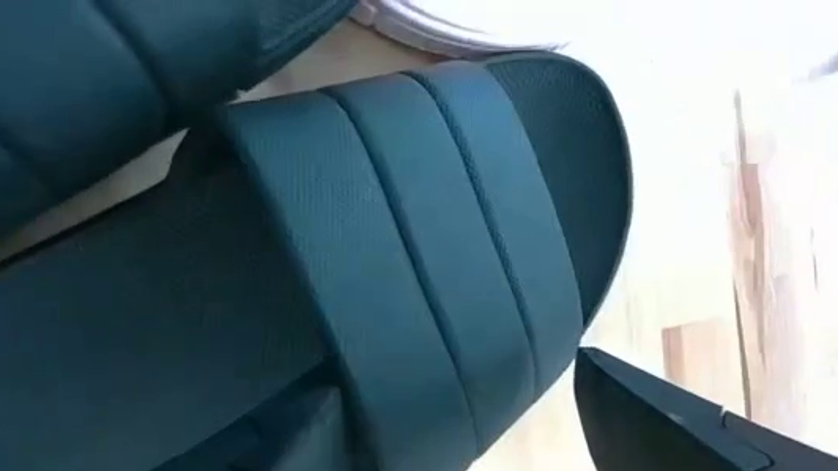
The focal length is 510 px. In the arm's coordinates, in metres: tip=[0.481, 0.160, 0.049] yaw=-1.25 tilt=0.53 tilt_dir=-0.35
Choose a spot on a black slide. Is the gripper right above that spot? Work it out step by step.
Black slide: at (405, 284)
Spot straight below the gripper: (484, 371)
Offset right in the image: about -0.019 m
Offset up in the image: about 0.018 m
Image right, in the arm's axes = (cos(yaw), sin(yaw)) = (cos(-1.25), sin(-1.25)) = (0.315, -0.949)
Image up, in the arm's axes = (-sin(yaw), cos(yaw)) = (0.949, 0.315)
Move = offset right * image right + offset up * image up = -0.019 * (0.315, -0.949) + 0.018 * (0.949, 0.315) = (0.011, 0.024) m
New position = tip + move = (0.481, 0.160) + (0.011, 0.024) = (0.492, 0.184) m
Length of the move = sqrt(0.011^2 + 0.024^2) = 0.026 m
Lined up (within 0.02 m)? 0.026 >= 0.02, so no
